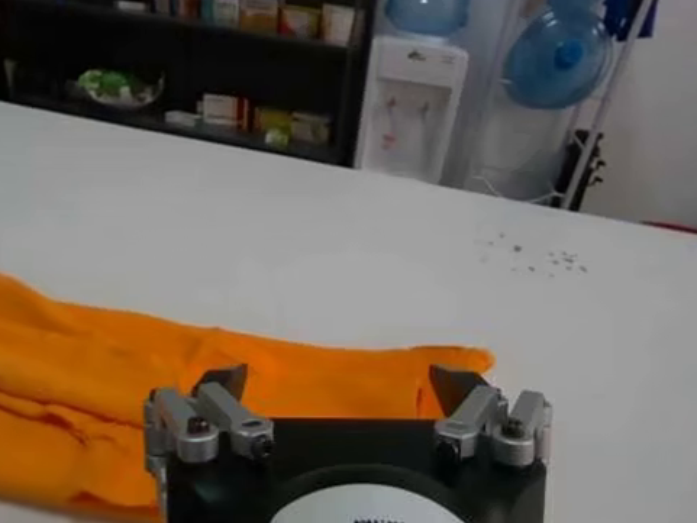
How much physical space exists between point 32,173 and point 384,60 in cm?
115.0

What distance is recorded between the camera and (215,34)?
1.840 metres

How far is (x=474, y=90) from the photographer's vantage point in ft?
5.972

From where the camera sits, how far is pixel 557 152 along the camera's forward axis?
74.17 inches

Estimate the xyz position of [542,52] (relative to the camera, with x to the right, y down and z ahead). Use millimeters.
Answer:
(546, -590, 1392)

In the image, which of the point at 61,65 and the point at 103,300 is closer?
the point at 103,300

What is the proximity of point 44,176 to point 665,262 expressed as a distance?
750 mm

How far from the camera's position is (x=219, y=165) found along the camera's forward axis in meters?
0.652

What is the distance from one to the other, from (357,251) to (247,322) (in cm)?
16.4

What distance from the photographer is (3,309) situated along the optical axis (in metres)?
0.332

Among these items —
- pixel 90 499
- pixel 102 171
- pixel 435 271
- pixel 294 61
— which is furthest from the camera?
pixel 294 61

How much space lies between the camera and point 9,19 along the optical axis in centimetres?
194.3

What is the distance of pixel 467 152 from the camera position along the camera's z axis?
1.944 m

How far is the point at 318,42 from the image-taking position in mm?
1583

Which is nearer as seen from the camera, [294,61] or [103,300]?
[103,300]

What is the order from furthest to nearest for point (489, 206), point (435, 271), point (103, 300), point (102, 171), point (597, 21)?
point (597, 21)
point (489, 206)
point (102, 171)
point (435, 271)
point (103, 300)

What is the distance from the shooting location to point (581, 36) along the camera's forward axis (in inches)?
54.40

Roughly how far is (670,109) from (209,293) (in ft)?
6.319

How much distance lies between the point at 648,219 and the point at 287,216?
6.153 feet

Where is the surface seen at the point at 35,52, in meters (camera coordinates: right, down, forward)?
(-1.369, -0.912, 2.000)

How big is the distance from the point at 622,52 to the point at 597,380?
52.82 inches

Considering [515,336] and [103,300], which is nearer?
[103,300]

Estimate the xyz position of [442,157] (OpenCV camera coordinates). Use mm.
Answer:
(305, -341, 1599)
